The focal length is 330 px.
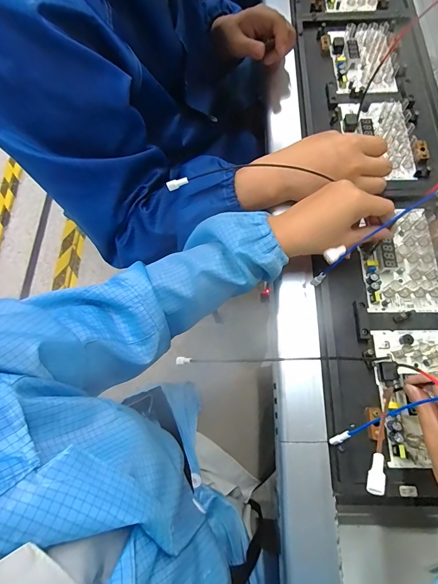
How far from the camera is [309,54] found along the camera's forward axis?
1.673 feet

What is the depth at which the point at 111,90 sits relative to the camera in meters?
0.35

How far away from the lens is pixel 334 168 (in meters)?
0.36

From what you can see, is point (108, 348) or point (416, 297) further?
point (416, 297)

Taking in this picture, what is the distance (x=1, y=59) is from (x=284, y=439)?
0.45 m

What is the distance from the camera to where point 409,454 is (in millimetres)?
326

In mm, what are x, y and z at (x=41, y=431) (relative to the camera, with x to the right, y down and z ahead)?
(-122, 96, 238)

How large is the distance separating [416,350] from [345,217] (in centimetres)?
16.6

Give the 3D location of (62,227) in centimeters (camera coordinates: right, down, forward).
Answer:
(-62.1, -26.1, 132.8)

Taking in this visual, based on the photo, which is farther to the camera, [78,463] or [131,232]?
[131,232]

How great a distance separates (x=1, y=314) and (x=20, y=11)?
0.856 feet

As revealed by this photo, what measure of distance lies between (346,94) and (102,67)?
354 mm

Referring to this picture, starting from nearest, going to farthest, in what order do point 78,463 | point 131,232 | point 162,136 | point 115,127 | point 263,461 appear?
point 78,463
point 115,127
point 131,232
point 162,136
point 263,461

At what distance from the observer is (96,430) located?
26.6 centimetres

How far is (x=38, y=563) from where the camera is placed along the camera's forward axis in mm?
168

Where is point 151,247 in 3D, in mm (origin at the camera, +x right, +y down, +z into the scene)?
(-90, -61, 444)

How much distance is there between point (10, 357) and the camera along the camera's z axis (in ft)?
0.78

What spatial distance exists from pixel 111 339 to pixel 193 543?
0.629 ft

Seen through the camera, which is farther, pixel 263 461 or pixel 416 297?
pixel 263 461

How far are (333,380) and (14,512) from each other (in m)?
0.30

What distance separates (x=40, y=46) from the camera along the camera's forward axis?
300mm

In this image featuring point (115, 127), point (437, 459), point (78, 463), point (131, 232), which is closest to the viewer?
point (78, 463)

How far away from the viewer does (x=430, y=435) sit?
0.27 meters
